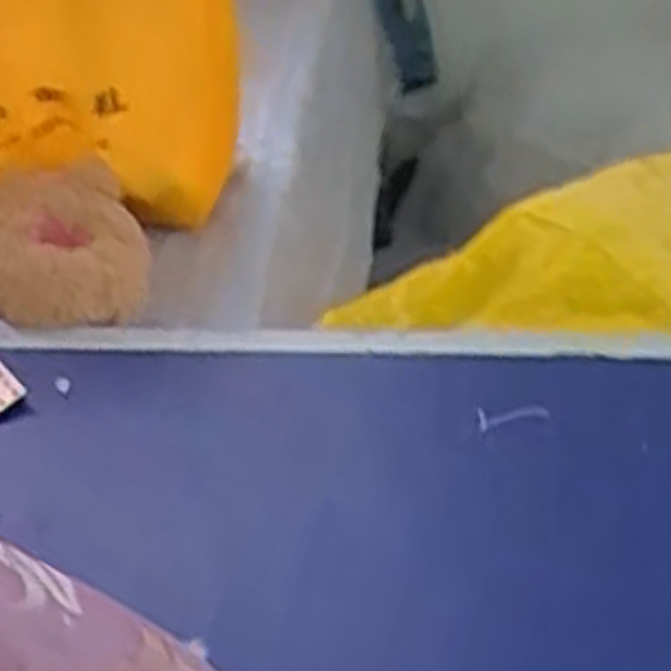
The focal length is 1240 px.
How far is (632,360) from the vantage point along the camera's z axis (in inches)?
27.19

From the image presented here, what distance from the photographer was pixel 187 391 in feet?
2.321

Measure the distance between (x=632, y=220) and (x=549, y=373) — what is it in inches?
9.04

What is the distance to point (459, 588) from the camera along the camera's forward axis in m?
0.624

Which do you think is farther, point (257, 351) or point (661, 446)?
point (257, 351)

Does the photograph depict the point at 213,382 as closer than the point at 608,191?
Yes

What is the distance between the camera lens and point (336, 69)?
1.217 m

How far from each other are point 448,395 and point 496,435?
0.125 ft

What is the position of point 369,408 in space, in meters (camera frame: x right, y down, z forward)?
(0.019, 0.041, 0.688)

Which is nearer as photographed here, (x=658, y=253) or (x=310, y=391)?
(x=310, y=391)

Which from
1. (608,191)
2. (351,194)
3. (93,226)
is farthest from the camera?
(351,194)

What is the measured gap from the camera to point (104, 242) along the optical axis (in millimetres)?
781

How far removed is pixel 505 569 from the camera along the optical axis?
2.063 feet

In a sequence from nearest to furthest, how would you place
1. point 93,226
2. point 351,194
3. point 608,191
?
1. point 93,226
2. point 608,191
3. point 351,194

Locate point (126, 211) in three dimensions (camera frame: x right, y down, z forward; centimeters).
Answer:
(-13.8, -8.1, 82.0)

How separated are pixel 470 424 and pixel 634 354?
107mm

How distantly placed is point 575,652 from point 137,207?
1.419ft

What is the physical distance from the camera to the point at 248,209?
90.7cm

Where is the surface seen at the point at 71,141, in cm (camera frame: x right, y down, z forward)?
(-17.2, -12.6, 81.2)

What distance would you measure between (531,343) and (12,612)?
0.473 metres

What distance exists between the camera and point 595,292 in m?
0.834

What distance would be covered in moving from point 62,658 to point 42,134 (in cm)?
59.1

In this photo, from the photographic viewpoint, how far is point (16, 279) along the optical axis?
29.53 inches
